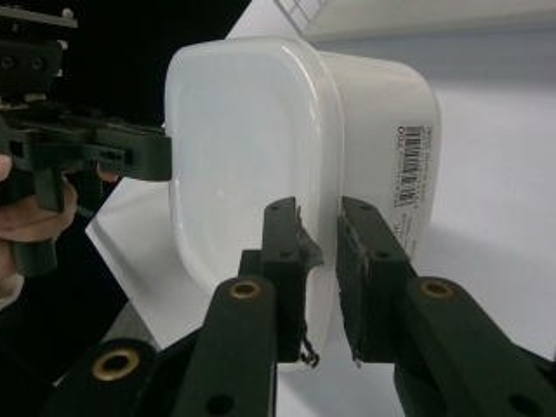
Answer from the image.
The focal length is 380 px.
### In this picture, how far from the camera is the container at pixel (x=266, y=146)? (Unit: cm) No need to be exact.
Around 13 centimeters

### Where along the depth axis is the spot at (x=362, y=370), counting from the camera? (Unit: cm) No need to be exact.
Around 19 centimeters

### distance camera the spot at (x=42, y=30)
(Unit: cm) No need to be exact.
Around 23 centimeters

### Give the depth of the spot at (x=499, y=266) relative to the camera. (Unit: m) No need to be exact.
Around 0.18 meters

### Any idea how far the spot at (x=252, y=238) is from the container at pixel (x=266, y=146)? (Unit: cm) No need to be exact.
Around 4 centimeters

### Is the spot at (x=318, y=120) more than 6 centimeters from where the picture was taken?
Yes

